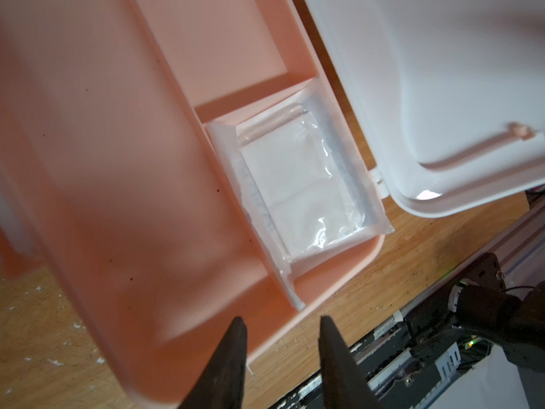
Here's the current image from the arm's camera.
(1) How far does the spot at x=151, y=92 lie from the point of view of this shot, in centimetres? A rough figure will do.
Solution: That's 13cm.
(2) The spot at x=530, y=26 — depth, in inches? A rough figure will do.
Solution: Somewhere near 4in.
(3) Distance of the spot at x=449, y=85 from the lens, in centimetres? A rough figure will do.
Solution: Its depth is about 13cm.
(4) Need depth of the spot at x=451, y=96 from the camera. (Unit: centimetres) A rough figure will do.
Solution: 13cm, roughly.
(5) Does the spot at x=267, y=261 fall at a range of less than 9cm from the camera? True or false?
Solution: False.
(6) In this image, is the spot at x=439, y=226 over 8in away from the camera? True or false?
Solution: True.
